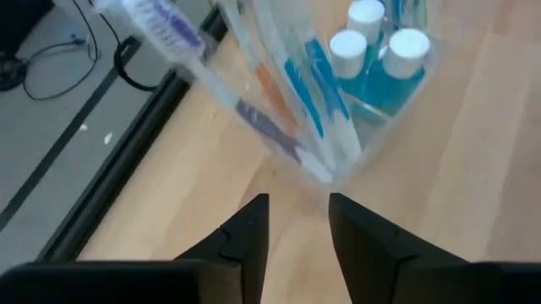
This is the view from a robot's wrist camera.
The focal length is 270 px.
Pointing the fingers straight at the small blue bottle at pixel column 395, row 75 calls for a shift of 7 centimeters right and 4 centimeters up.
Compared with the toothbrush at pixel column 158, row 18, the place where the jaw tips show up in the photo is lower.
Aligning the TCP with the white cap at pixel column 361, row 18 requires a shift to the right.
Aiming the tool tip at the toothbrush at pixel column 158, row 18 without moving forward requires 5 centimeters left and 7 centimeters up.
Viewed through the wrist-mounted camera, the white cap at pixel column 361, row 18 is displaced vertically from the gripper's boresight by 8 centimeters up.
